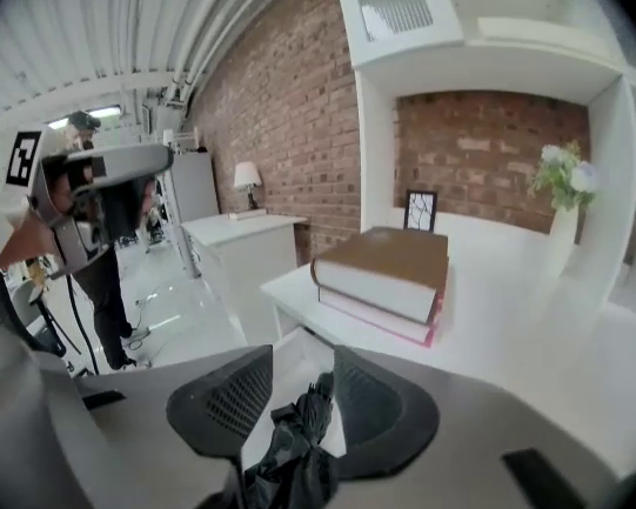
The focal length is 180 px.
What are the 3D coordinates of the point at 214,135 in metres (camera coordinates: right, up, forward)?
(-1.206, 1.438, 1.712)

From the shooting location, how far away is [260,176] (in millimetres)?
1334

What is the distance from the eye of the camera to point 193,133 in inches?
79.46

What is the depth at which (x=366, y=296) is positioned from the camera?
0.207 metres

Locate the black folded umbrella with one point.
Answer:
(289, 464)

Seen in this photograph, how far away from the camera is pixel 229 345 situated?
1069 mm

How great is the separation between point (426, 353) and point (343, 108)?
98.3cm

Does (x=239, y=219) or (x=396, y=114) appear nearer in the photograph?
(x=396, y=114)

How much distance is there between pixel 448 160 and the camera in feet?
1.780

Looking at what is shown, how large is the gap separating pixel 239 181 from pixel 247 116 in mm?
604

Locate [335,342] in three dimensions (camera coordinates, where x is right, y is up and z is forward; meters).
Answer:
(0.022, -0.106, 0.202)

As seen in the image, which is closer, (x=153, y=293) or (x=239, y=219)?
(x=239, y=219)

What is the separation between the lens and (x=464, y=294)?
25.9 centimetres

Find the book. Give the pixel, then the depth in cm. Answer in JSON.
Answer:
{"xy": [385, 272], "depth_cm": 19.2}

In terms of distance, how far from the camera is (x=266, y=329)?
110.0 cm

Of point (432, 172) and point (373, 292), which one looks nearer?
point (373, 292)

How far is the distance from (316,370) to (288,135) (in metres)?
1.219

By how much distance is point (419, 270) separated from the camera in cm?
18.7

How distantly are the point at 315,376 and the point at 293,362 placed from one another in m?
0.057
